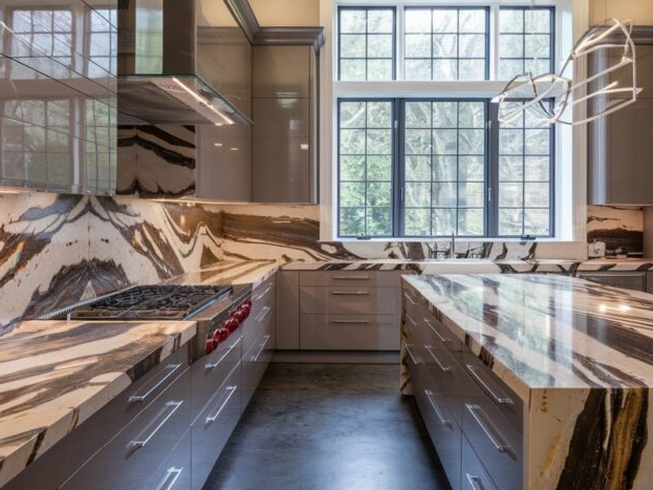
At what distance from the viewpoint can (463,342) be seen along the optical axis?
5.82 ft

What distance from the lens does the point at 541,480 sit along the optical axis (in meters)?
1.20

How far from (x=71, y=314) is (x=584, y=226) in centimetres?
437

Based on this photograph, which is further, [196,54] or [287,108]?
[287,108]

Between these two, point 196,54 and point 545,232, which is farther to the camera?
point 545,232

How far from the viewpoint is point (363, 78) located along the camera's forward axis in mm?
5100

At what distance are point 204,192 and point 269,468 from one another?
1.57 m

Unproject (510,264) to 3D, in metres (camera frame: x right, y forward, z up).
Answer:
(1.52, 4.42, -0.16)

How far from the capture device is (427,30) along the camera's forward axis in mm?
5061

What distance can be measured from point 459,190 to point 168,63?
3.26 metres

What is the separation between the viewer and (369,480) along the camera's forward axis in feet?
8.28

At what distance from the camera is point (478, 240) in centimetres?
489

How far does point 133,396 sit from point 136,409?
5 cm

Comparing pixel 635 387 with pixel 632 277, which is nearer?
pixel 635 387

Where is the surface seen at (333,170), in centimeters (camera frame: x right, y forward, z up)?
(7, 500, 70)

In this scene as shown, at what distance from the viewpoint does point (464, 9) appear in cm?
506

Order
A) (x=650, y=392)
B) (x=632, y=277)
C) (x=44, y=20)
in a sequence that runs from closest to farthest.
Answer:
(x=650, y=392)
(x=44, y=20)
(x=632, y=277)

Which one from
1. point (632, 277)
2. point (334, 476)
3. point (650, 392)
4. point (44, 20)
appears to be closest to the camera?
point (650, 392)

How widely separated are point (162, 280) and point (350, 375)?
1654 millimetres

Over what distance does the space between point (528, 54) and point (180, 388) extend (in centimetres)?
462

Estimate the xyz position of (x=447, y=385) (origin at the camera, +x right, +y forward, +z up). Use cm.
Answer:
(50, 223, -58)

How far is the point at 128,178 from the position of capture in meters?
2.55

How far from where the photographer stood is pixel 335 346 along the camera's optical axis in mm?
4494
